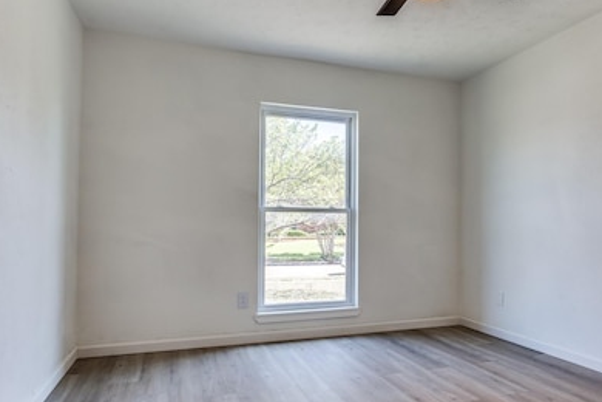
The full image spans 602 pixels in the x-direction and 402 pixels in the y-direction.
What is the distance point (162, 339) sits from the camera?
382 cm

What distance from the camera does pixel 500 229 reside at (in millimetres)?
3889

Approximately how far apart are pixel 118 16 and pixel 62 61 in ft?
1.88

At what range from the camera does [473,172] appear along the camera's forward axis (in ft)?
14.2

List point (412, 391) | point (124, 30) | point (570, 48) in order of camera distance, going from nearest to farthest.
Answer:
point (412, 391), point (570, 48), point (124, 30)

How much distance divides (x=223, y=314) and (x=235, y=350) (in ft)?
1.09

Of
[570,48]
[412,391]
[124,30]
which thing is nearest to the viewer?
[412,391]

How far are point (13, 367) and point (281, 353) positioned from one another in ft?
5.88

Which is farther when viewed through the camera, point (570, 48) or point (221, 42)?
point (221, 42)

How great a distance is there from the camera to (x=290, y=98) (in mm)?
4176

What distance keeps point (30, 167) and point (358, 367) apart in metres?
2.30

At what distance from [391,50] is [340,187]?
1.31 metres

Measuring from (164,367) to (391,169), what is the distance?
2.57m

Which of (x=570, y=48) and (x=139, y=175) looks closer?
(x=570, y=48)

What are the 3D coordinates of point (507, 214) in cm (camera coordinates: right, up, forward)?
(184, -11, 382)

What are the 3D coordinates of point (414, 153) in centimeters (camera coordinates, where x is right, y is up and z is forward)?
(114, 47, 445)

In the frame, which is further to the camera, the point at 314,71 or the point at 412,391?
the point at 314,71

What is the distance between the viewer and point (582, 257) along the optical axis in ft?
9.79

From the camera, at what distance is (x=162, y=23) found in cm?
365

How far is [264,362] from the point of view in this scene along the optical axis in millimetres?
3386

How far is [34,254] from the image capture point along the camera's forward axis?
106 inches

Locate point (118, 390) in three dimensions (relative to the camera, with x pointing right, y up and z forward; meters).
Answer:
(-1.08, -1.15, 2.93)

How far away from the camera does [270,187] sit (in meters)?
4.16
